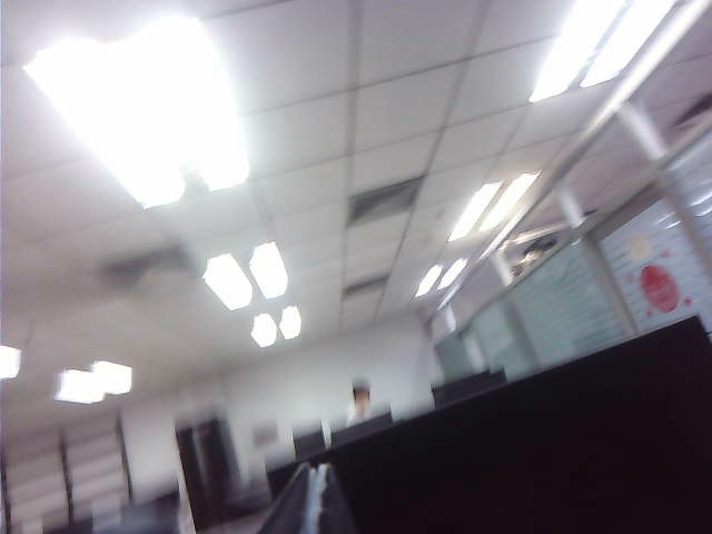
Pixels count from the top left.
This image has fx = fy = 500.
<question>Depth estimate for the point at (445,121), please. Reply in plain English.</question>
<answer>The point at (445,121) sits about 2.98 m away.</answer>
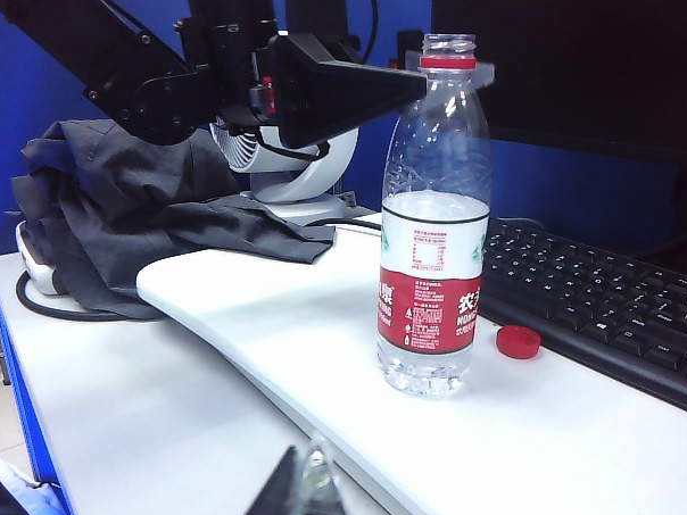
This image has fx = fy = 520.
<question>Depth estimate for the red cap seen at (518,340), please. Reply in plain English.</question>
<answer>The red cap seen at (518,340) sits about 0.40 m away.</answer>
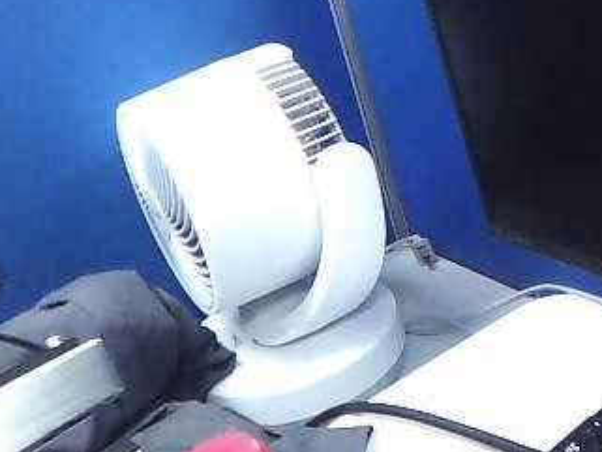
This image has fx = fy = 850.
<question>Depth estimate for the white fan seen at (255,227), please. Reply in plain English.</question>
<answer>The white fan seen at (255,227) sits about 0.64 m away.</answer>
